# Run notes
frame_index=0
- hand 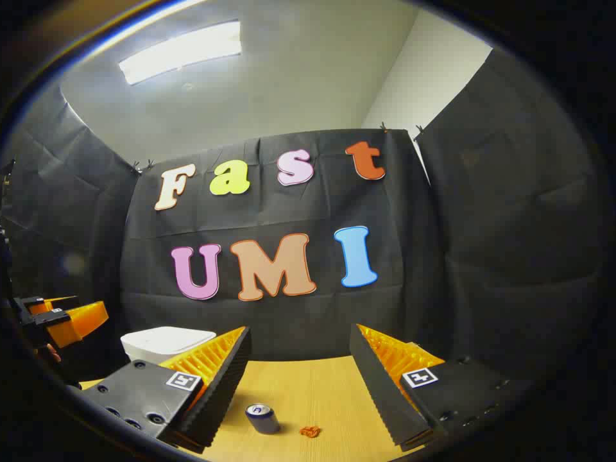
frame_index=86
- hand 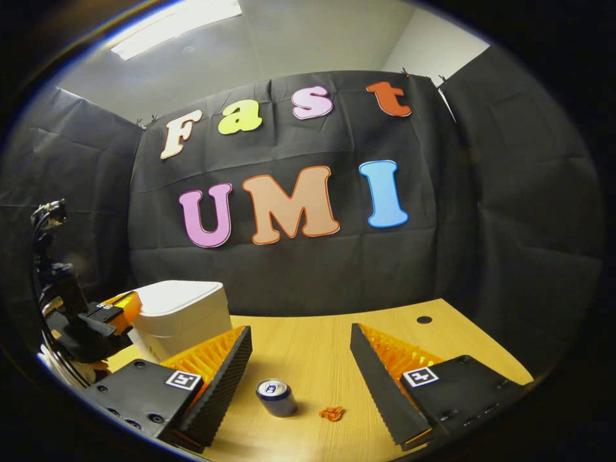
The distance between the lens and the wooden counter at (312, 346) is 52.2 centimeters.
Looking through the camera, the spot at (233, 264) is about 87.3 centimeters away.
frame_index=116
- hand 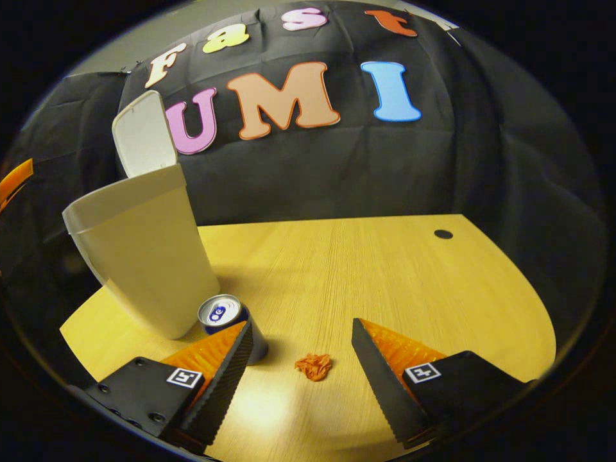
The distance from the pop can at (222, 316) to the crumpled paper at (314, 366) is 12.6 centimeters.
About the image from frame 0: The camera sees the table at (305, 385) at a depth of 52.1 centimeters.
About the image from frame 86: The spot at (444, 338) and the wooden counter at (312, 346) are 38.7 centimeters apart.
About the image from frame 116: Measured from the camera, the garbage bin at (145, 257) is 21.7 centimeters away.
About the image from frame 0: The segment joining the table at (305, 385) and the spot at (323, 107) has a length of 266.5 centimeters.
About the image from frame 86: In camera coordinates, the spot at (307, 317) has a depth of 74.3 centimeters.
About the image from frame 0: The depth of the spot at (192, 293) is 90.5 centimeters.
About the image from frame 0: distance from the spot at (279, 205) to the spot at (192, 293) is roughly 67.4 centimeters
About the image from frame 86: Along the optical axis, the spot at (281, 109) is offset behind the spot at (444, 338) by 46.7 centimeters.
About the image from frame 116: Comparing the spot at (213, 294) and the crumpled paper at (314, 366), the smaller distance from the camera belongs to the crumpled paper at (314, 366).
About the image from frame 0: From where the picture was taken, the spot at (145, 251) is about 101.0 centimeters away.
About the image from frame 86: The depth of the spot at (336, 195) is 81.9 centimeters.
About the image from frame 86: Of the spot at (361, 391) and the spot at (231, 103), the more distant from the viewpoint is the spot at (231, 103).
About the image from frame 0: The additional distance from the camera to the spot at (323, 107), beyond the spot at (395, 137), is 87.6 centimeters.
